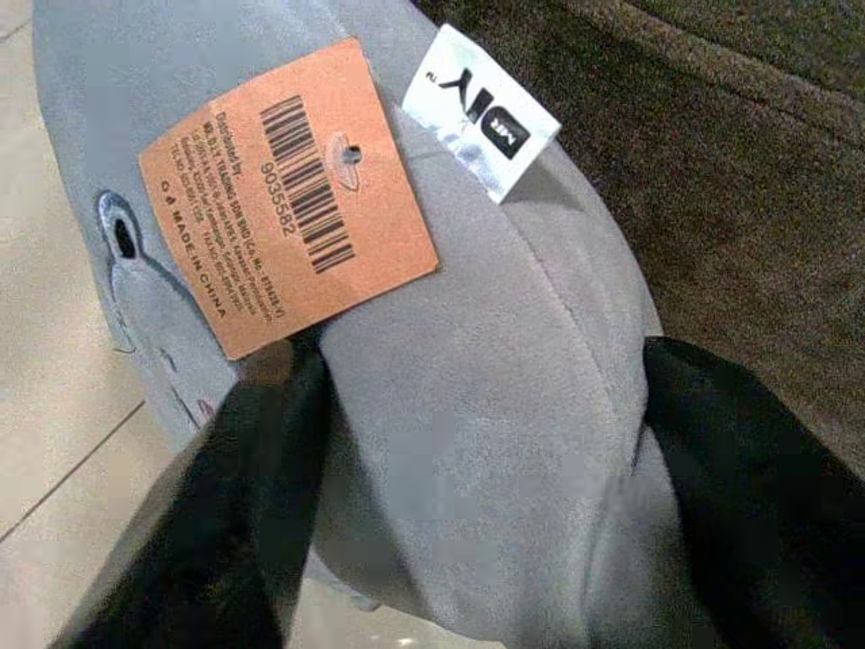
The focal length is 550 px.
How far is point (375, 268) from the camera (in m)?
0.08
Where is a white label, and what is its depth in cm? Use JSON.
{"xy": [461, 95], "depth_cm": 7.8}
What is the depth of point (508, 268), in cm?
7.9
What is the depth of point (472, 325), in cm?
8.0
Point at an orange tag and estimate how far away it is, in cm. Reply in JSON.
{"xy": [289, 217], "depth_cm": 8.4}
